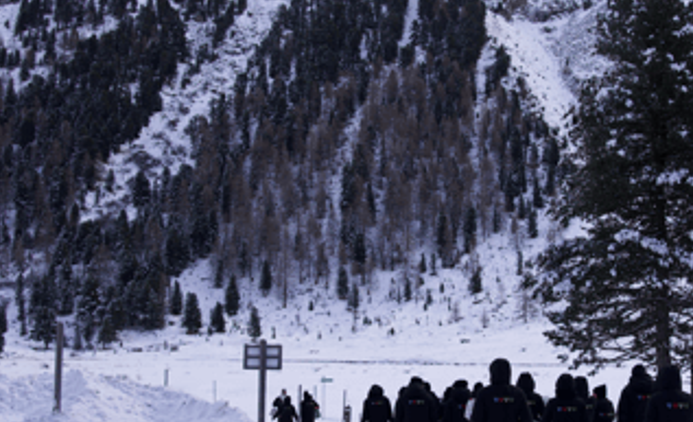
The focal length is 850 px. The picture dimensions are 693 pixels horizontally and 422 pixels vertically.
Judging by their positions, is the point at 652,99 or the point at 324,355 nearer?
the point at 652,99

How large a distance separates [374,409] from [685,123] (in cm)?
869

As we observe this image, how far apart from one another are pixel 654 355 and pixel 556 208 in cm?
415

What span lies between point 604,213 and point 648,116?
2272 mm

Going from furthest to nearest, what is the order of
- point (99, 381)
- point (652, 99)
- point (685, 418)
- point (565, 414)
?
point (99, 381) → point (652, 99) → point (565, 414) → point (685, 418)

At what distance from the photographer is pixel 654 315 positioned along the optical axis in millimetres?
17371

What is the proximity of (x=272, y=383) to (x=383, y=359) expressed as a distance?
53.8 ft

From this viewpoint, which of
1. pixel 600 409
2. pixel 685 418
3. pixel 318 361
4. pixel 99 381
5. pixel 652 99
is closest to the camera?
pixel 685 418

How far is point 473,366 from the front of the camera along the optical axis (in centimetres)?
5824

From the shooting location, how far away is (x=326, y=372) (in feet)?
179

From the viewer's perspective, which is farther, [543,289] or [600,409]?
[543,289]

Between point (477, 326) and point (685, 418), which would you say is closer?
point (685, 418)

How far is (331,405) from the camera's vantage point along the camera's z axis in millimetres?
39271

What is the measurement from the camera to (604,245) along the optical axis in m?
17.3

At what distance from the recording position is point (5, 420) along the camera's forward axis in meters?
25.4

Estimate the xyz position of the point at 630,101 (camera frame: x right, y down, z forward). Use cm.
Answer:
(602, -232, 1743)

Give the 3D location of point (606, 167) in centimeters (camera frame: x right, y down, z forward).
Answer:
(546, -91, 1731)

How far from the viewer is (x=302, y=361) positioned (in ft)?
202

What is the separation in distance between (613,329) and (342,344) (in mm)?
60097

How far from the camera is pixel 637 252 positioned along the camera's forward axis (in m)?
17.0

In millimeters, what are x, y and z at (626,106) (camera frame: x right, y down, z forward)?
(5937, -2228, 17456)

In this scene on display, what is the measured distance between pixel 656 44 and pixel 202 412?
16786 millimetres

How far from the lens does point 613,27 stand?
18.7 m
